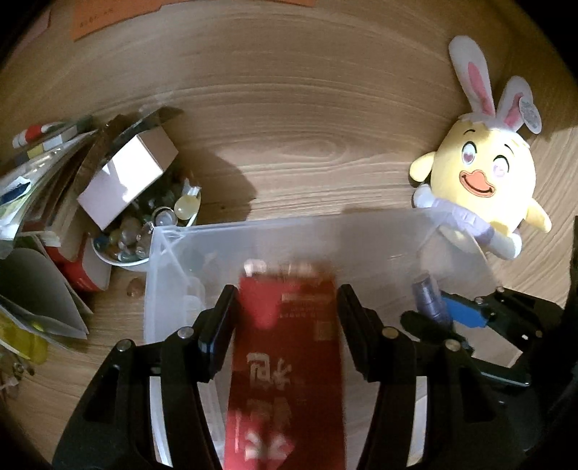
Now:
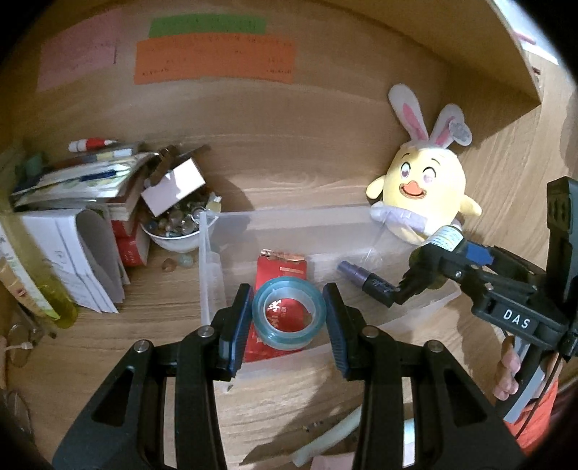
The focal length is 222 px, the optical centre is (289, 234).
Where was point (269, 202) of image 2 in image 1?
[278, 183]
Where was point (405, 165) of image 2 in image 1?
[469, 145]
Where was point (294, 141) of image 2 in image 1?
[318, 96]
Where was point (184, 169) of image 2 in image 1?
[129, 156]
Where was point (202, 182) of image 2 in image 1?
[161, 170]
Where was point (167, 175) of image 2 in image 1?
[105, 169]
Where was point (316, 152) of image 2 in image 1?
[349, 113]
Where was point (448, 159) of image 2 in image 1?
[522, 149]
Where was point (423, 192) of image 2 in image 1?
[492, 188]
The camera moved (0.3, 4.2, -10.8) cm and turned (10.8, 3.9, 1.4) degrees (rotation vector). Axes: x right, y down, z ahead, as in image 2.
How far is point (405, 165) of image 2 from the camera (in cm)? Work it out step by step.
Match in image 1: (469, 145)
Lens distortion: too large to triangulate
Estimated depth ≈ 31.6 cm
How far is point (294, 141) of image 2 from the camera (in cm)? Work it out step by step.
Match in image 1: (318, 96)
Lens distortion: too large to triangulate
Estimated depth ≈ 31.1 cm
